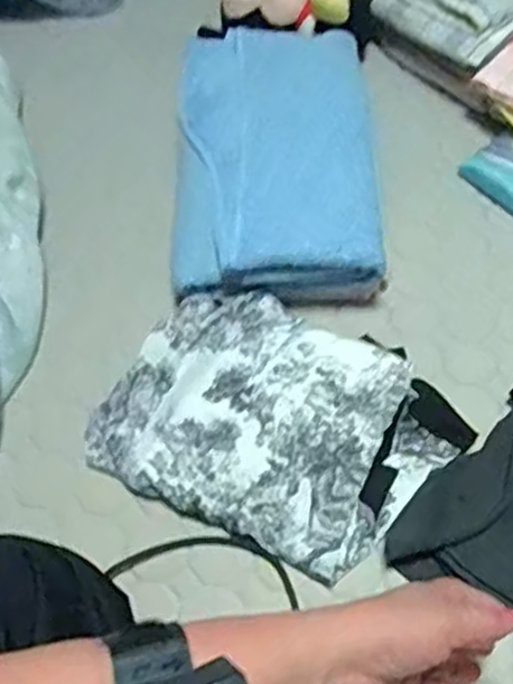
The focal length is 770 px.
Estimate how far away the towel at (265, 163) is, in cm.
76.0
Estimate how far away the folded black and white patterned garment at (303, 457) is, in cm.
63.0
